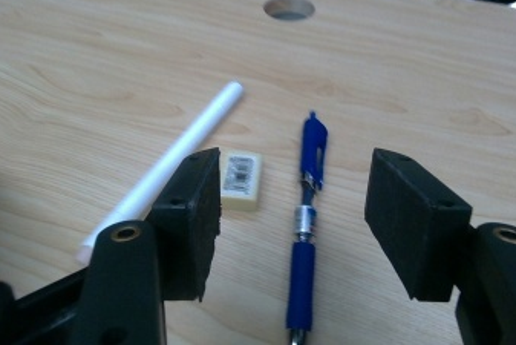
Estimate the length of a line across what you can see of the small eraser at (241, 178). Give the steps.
True span ≈ 3.4 cm
Edges: (241, 151), (241, 209)
Apparent span = 209 - 151 = 58 px
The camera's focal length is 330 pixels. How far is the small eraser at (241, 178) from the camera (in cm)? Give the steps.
Distance from the camera = focal length * true span / apparent span = 330 * 3.4 / 58 = 19.3 cm
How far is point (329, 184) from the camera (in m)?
0.194
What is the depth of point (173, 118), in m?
0.227
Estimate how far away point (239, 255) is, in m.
0.167
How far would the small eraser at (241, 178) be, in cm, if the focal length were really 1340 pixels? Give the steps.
Distance from the camera = focal length * true span / apparent span = 1340 * 3.4 / 58 = 78.6 cm
